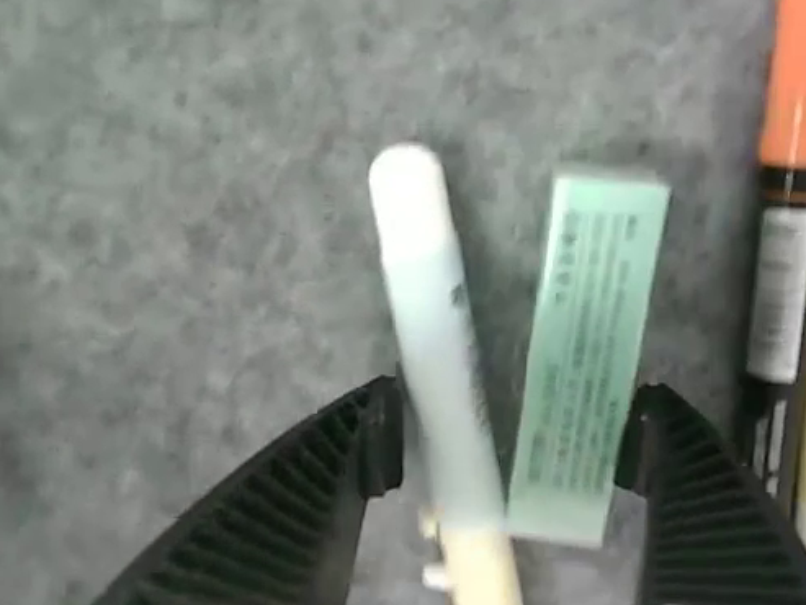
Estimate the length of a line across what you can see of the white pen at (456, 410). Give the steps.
Actual size ≈ 1.0 cm
Endpoints: (419, 417), (482, 406)
Size in the image = sqrt((482 - 419)^2 + (417 - 406)^2) = 64 px
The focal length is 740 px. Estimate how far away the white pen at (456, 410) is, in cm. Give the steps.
Distance = focal length * actual size / size in the image = 740 * 1.0 / 64 = 11.6 cm
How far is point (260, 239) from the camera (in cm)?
11.7
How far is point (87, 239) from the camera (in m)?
0.115
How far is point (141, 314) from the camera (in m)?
0.119
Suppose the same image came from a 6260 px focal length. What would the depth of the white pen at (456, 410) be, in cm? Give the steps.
Distance = focal length * actual size / size in the image = 6260 * 1.0 / 64 = 97.8 cm
